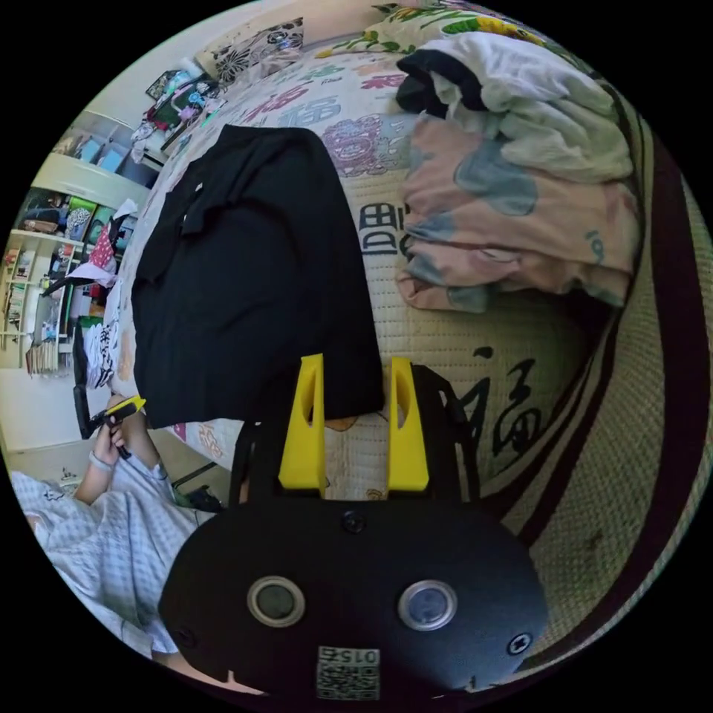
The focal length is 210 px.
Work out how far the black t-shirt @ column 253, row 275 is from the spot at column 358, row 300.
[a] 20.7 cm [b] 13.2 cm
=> b
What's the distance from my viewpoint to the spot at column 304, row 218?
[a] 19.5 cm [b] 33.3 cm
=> a
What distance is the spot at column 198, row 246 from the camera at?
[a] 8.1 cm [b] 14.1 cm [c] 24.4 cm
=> c
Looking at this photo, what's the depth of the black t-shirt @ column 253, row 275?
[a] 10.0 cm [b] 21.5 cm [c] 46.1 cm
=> b
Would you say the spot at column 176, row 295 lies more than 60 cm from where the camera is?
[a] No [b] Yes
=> a
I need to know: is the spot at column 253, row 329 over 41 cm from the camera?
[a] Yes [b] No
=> b
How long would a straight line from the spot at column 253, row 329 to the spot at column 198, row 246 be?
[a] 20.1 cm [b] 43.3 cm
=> a
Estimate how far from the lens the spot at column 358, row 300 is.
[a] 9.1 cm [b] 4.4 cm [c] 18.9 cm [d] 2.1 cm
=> c
